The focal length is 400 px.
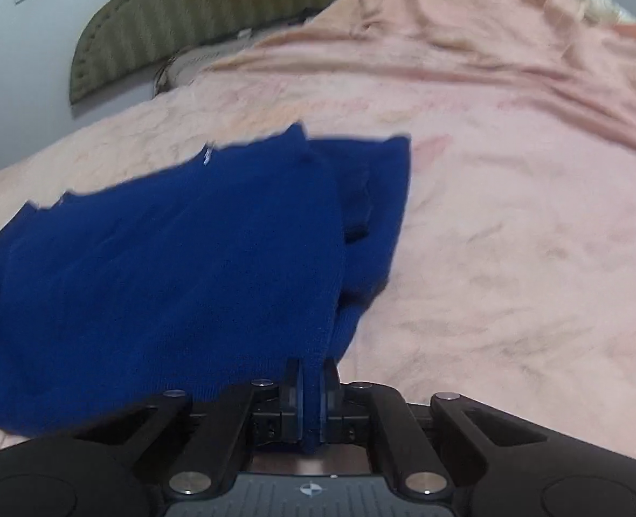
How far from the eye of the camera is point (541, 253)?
188 mm

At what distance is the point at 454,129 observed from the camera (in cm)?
29.6

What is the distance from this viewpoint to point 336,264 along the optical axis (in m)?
0.190

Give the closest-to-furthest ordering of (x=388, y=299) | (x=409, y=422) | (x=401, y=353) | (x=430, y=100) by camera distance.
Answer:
(x=409, y=422)
(x=401, y=353)
(x=388, y=299)
(x=430, y=100)

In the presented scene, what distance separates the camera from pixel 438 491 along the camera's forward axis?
0.053 metres

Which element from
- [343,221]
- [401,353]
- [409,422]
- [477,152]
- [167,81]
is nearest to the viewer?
[409,422]

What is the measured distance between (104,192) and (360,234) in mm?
271

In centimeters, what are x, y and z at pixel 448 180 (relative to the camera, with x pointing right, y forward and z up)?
(8.6, 25.2, 5.2)

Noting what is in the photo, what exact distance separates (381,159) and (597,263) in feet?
0.508

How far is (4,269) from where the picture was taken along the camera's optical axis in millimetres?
260

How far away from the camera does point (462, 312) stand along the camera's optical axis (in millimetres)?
174

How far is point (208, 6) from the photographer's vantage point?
121.9 centimetres

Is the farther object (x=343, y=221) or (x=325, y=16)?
(x=325, y=16)

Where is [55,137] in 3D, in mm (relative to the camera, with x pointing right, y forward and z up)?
(-1015, 1258, 481)

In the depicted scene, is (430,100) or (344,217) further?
(430,100)

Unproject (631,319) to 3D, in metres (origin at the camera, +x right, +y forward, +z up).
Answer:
(0.149, 0.145, -0.027)

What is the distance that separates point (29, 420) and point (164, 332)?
0.293 feet

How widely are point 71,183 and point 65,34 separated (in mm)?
1143

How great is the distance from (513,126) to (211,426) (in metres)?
0.309

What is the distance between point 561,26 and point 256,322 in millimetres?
526

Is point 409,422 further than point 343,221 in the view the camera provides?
No

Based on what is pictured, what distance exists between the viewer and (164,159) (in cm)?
39.2

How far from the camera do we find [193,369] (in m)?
0.154
